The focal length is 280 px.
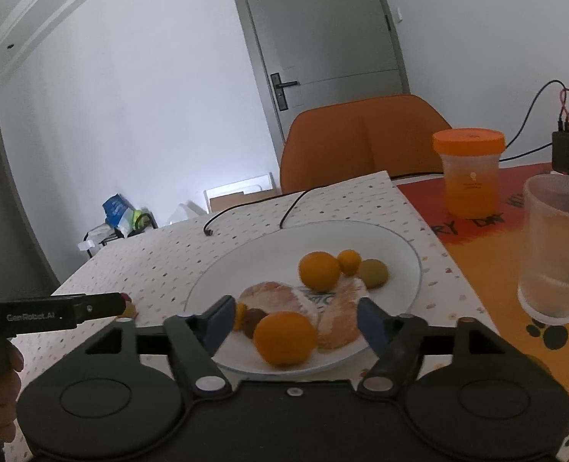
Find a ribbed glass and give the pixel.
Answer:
[554, 248]

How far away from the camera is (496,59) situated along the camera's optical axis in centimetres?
59.0

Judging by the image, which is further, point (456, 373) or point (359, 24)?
point (359, 24)

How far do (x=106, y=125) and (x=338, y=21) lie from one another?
1.695 meters

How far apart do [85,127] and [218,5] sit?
4.267 ft

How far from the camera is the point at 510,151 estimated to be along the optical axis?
2.306 ft

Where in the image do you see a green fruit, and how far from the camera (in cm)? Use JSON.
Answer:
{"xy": [373, 273], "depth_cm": 23.7}

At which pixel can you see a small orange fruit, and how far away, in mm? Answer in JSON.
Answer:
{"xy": [348, 261], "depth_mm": 260}

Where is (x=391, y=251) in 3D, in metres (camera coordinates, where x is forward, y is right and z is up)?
(0.249, 0.098, -0.018)

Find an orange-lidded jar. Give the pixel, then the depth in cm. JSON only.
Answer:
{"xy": [468, 172], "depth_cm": 29.1}

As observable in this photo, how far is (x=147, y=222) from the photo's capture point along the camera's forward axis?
189.6 cm

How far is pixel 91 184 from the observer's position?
73.46 inches

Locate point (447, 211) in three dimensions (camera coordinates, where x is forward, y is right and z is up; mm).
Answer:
(352, 227, 28)

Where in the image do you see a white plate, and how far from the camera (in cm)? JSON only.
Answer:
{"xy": [397, 244], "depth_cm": 24.5}

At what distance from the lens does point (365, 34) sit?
134.1cm

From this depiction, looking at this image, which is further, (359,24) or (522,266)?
(359,24)

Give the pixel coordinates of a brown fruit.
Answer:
(254, 317)

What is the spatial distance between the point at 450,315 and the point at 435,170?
1.790 feet

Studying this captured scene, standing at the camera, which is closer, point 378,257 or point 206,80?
point 378,257

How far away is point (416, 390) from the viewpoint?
50 millimetres

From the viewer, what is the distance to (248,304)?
0.252 m

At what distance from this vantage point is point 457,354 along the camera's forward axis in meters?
0.061

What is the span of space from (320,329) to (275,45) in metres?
1.677
